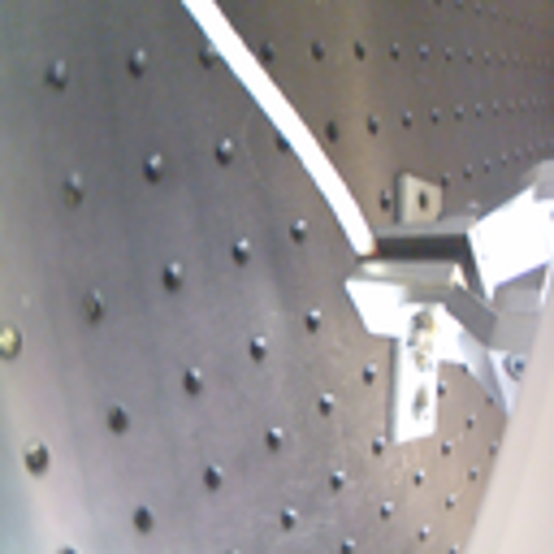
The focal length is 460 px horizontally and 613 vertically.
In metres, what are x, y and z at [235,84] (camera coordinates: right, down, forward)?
(-0.013, -0.049, 0.147)

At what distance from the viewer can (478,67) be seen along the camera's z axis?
248 millimetres

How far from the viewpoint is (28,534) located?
0.105 metres

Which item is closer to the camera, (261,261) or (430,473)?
(261,261)

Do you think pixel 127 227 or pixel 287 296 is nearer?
pixel 127 227

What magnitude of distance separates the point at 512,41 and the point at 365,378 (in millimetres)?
229

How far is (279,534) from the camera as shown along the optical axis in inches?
6.09

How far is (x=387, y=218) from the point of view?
0.191m

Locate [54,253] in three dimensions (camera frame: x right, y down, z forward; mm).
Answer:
(-58, -5, 112)

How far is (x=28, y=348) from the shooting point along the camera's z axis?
10.8 cm

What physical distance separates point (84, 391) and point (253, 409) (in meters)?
0.056

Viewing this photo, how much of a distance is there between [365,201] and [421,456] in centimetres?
9.5

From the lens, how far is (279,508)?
15.5 centimetres

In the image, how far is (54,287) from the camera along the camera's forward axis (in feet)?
0.368

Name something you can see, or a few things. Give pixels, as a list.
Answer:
- cable (261, 88)

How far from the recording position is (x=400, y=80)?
0.655 ft

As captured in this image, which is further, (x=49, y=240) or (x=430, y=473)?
(x=430, y=473)

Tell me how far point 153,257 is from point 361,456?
0.104 meters
